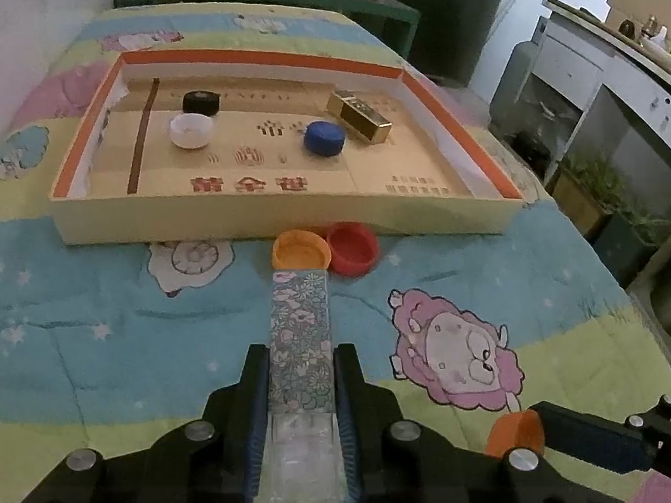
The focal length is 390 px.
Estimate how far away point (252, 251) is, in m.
0.208
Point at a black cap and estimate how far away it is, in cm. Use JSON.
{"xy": [200, 102], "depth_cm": 27.9}
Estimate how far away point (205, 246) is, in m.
0.204
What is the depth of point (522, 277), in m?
0.237
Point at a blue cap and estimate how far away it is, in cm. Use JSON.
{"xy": [324, 139], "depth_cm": 27.4}
